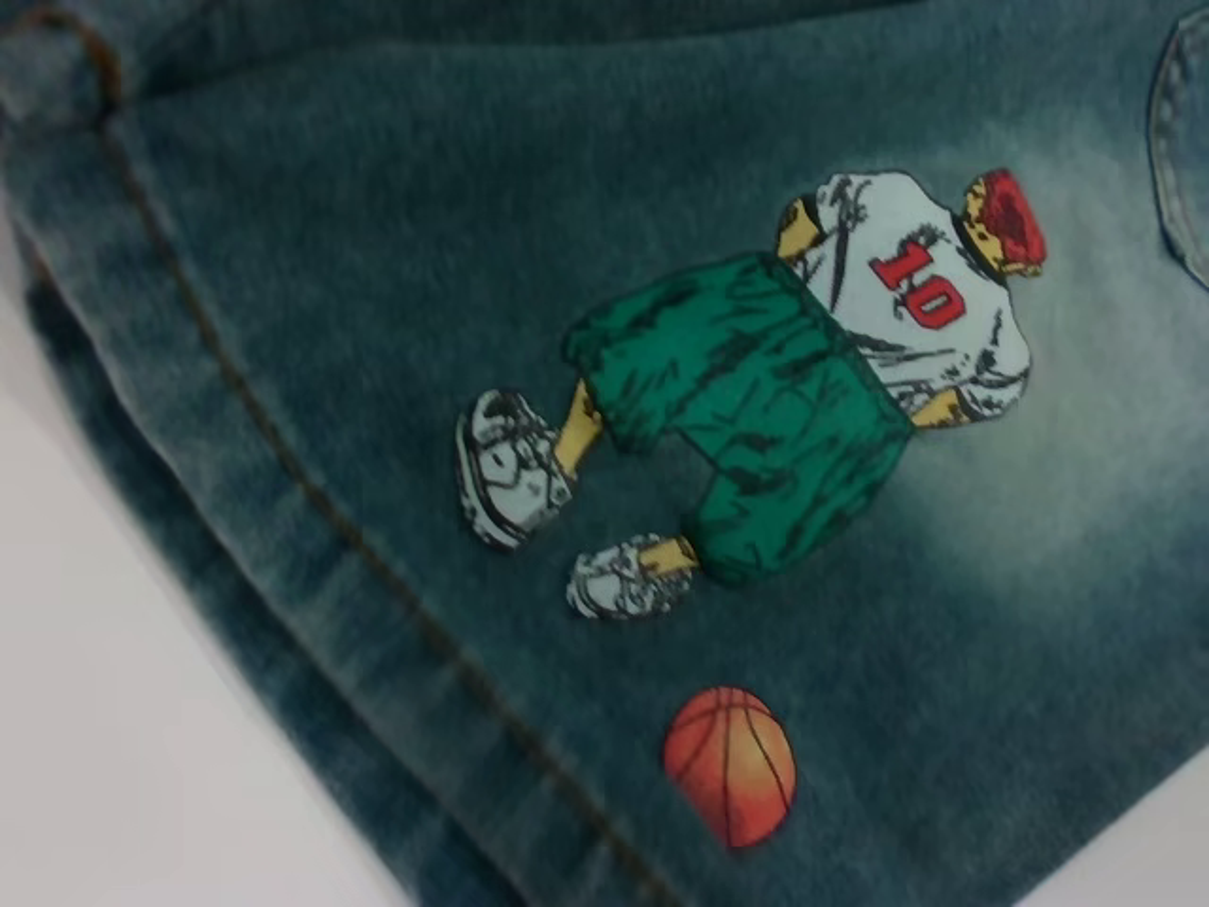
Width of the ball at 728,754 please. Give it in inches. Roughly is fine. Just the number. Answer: 1
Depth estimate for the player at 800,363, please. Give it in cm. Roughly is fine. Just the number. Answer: 23
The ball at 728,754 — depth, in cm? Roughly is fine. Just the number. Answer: 21
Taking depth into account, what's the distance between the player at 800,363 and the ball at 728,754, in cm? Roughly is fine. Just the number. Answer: 8
